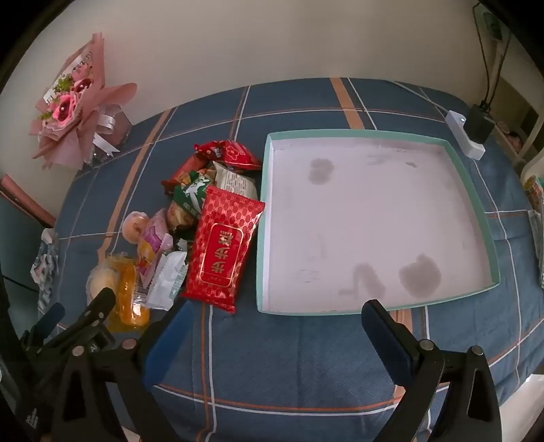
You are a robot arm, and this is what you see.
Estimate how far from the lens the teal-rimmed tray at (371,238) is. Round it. The range from the camera to the teal-rimmed tray at (371,238) is 8 in.
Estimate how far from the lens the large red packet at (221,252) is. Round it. The range from the camera to the large red packet at (221,252) is 8 in.
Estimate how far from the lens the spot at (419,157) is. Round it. The range from the camera to the spot at (419,157) is 10 in.
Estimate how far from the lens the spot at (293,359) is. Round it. The range from the camera to the spot at (293,359) is 7 in.
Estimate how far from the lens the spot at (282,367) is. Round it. The range from the camera to the spot at (282,367) is 7 in.
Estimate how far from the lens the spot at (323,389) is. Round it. The range from the camera to the spot at (323,389) is 6 in.
